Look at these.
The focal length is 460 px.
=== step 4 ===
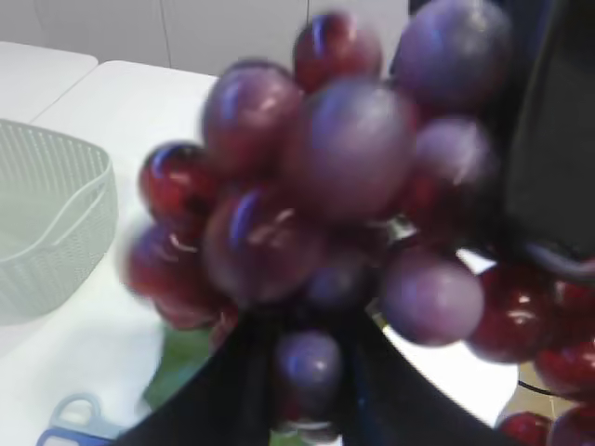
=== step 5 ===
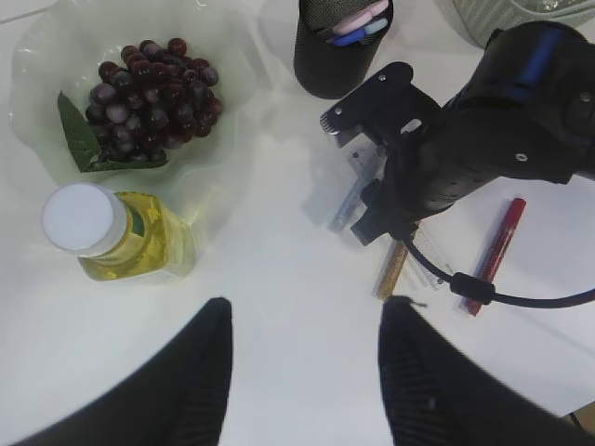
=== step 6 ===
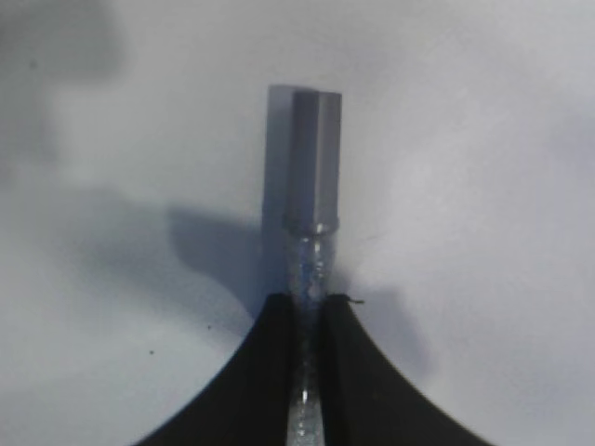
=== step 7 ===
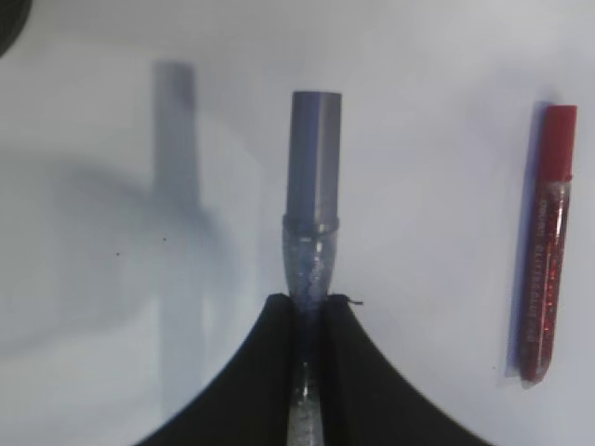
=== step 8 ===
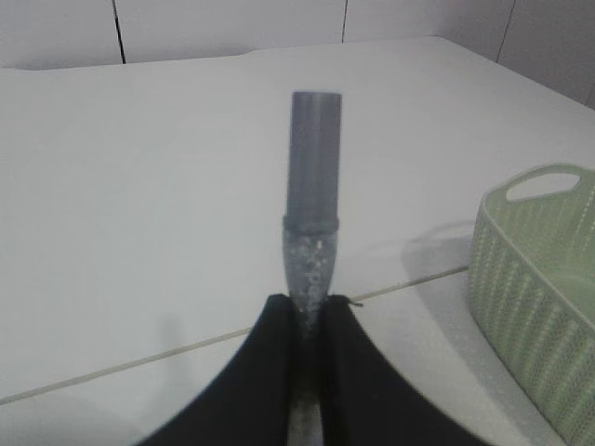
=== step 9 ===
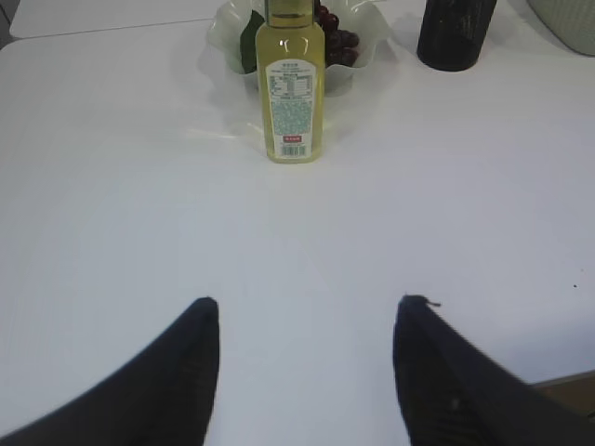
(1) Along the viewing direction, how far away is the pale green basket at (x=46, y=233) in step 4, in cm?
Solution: 34.4 cm
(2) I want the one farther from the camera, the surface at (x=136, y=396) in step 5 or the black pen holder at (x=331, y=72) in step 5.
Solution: the black pen holder at (x=331, y=72) in step 5
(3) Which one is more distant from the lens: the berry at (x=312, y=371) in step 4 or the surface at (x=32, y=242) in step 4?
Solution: the surface at (x=32, y=242) in step 4
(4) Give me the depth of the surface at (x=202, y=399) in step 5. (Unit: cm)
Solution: 9.0 cm
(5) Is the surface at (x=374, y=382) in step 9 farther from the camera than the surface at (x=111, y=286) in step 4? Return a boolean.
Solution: false
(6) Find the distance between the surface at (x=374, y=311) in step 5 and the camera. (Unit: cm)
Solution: 45.2 cm
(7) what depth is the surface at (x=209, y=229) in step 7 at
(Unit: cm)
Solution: 17.2 cm
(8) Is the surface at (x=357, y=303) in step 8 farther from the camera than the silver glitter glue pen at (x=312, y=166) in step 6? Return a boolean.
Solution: true
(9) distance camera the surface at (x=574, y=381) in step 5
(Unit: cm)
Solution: 45.3 cm
